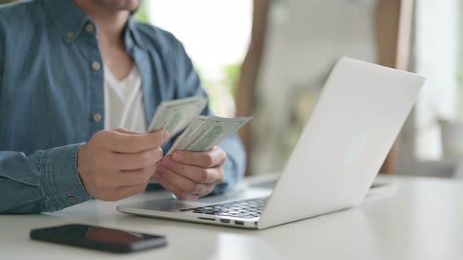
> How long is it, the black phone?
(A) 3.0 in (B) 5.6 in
(B)
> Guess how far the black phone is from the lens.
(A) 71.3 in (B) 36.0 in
(B)
